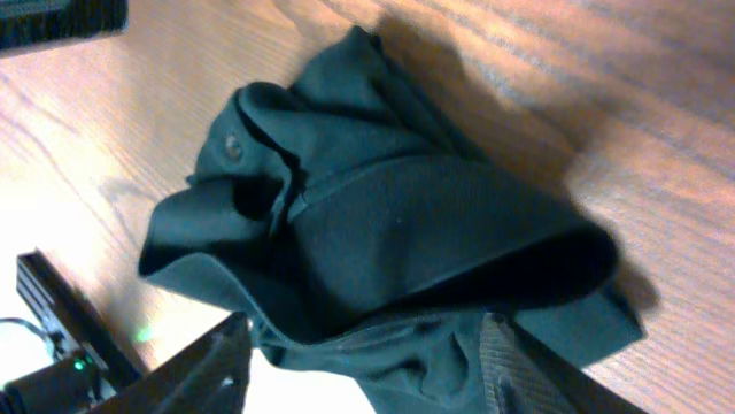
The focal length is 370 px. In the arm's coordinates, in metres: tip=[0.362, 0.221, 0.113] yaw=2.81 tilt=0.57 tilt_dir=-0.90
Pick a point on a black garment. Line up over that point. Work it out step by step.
Black garment: pixel (379, 207)
Spot straight below the gripper: (426, 286)
Offset right in the image ≈ -0.024 m
Offset up in the image ≈ 0.026 m
Image right, in the arm's axes = (cos(yaw), sin(yaw)) = (cos(2.81), sin(2.81)) = (-0.946, 0.326)
Image up, in the arm's axes = (-sin(yaw), cos(yaw)) = (-0.326, -0.946)
Move = offset right * image right + offset up * image up = -0.024 * (-0.946, 0.326) + 0.026 * (-0.326, -0.946) = (0.014, -0.032) m
New position = tip + move = (0.362, 0.221) + (0.014, -0.032) = (0.376, 0.189) m
Distance to move = sqrt(0.014^2 + (-0.032)^2) = 0.035 m
Already lined up (within 0.02 m)? 0.035 >= 0.02, so no
